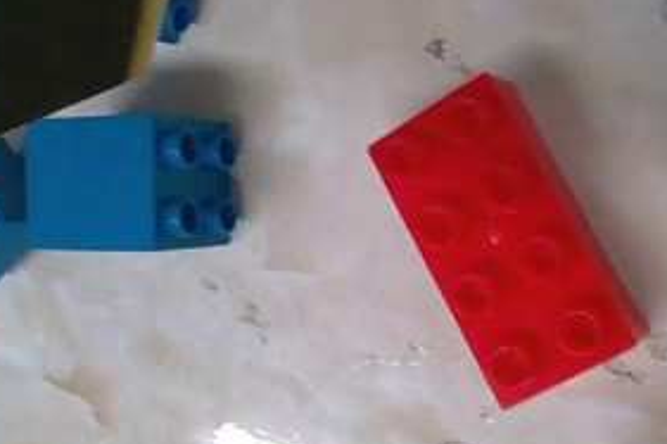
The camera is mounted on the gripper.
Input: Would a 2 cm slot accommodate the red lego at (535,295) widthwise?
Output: nope
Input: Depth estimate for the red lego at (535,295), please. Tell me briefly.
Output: 18.9 cm from the camera.
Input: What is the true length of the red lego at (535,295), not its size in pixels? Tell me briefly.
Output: Roughly 6.2 cm at its longest.
